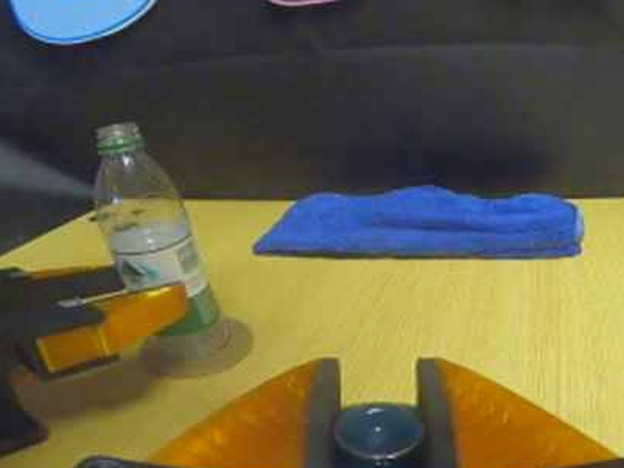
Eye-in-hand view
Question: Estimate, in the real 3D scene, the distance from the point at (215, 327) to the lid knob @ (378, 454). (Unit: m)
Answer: About 0.306 m

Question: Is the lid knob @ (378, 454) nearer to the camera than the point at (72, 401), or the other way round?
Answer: The lid knob @ (378, 454)

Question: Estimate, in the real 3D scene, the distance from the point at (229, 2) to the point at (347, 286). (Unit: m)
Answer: About 0.385 m

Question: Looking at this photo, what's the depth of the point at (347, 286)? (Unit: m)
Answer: About 0.468 m

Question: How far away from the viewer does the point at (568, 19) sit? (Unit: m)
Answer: About 0.419 m

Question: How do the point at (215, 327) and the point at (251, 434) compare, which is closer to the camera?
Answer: The point at (251, 434)

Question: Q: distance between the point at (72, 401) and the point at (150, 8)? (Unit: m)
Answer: About 0.506 m

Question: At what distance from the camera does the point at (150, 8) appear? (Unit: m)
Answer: About 0.543 m

